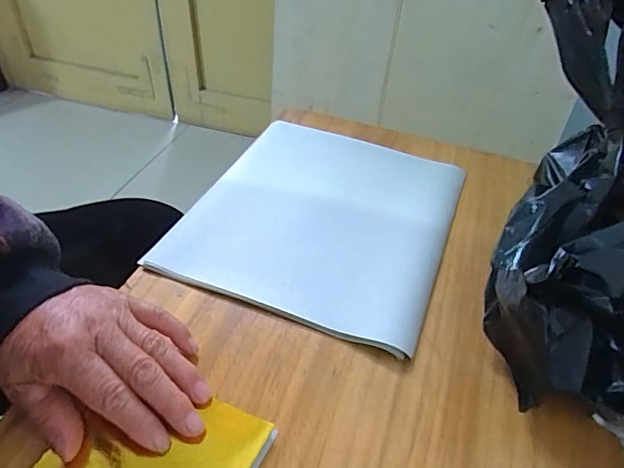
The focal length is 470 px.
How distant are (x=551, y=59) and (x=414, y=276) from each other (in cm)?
71.5

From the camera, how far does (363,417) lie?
0.296 meters

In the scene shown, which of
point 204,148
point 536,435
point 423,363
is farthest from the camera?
point 204,148

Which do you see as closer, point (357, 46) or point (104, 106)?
point (357, 46)

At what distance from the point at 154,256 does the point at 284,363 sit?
0.466 feet

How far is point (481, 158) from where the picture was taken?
1.705 feet

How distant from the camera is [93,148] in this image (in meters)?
1.402

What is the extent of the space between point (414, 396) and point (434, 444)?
31mm

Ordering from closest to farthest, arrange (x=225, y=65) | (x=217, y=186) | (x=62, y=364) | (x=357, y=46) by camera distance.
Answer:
(x=62, y=364) < (x=217, y=186) < (x=357, y=46) < (x=225, y=65)

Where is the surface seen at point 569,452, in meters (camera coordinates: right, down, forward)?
(0.156, 0.132, 0.287)

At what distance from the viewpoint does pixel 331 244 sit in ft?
1.336

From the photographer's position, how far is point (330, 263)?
0.389 m

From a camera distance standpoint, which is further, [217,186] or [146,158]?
[146,158]

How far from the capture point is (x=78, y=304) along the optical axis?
0.286 meters

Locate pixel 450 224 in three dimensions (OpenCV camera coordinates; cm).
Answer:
(12.8, -0.8, 43.8)

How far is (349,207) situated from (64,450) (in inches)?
11.41

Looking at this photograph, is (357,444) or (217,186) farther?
(217,186)

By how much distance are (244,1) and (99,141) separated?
63.4 cm

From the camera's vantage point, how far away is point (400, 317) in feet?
1.162

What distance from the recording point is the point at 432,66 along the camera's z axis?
1005 mm

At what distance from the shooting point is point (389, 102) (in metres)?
1.096

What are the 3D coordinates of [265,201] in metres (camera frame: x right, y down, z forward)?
(-0.043, -0.031, 0.444)

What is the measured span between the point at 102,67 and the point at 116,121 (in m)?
0.153
